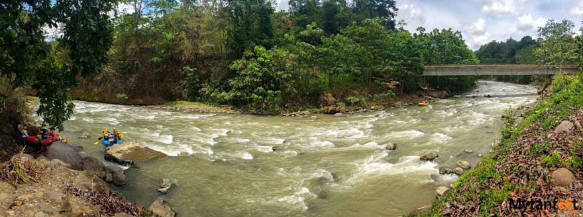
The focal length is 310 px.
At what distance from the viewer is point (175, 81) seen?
3506cm

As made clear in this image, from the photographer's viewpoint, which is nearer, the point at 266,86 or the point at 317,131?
the point at 317,131

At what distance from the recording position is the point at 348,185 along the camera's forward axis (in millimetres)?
10547

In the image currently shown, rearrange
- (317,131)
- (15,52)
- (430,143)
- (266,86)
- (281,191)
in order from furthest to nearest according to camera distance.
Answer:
1. (266,86)
2. (317,131)
3. (430,143)
4. (281,191)
5. (15,52)

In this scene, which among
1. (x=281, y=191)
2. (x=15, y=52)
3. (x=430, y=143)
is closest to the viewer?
(x=15, y=52)

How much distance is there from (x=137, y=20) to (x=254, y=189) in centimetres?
2986

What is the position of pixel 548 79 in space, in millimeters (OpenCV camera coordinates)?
(34070, -3825, 41781)

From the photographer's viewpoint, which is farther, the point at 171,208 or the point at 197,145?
the point at 197,145

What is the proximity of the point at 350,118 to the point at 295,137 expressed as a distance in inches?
323

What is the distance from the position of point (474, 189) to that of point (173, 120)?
67.6ft

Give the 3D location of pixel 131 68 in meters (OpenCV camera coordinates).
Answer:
(-17.82, -4.46, 35.06)

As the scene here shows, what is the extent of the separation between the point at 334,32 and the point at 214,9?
18.7 metres

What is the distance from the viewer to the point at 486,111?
937 inches

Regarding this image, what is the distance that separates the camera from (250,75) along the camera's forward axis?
28.9m

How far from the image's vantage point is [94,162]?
1023 centimetres

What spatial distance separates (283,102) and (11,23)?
23.4 meters

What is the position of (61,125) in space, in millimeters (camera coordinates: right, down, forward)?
(-7593, 557, 10383)

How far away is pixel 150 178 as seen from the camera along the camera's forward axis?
10961mm

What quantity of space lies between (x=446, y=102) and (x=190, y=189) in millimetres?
28727

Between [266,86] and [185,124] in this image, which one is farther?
[266,86]

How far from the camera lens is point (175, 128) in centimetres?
1998

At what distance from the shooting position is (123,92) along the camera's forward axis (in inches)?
1275

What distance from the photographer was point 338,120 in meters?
23.8
